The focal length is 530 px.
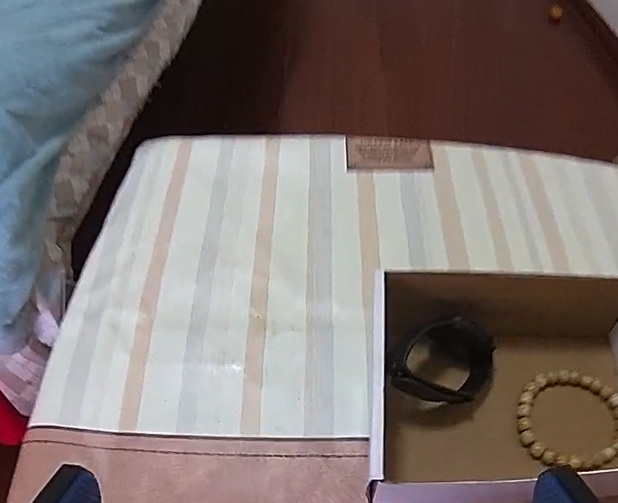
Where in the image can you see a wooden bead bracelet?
(572,419)

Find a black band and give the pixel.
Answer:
[440, 367]

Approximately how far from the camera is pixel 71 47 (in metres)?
0.451

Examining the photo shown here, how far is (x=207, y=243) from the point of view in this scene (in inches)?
15.93

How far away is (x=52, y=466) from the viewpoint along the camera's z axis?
0.977ft

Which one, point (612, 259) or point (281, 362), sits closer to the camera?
point (281, 362)

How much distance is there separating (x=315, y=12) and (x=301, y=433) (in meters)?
1.526

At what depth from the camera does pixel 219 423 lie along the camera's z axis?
12.38 inches

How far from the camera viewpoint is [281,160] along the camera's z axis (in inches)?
18.03

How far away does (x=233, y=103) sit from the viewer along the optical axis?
1.265 m

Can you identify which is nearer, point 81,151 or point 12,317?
point 12,317

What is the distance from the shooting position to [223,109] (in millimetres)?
1256

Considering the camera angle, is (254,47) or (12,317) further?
(254,47)

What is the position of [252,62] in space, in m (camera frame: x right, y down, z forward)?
(-0.152, -0.519, 1.380)

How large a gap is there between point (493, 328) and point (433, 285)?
0.065 meters

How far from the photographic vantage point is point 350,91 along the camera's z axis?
127.0cm

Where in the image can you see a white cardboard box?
(533, 492)

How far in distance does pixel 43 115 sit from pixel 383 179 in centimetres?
30.0

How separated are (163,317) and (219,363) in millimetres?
58

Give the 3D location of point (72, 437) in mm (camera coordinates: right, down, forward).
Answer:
(-158, 120, 310)
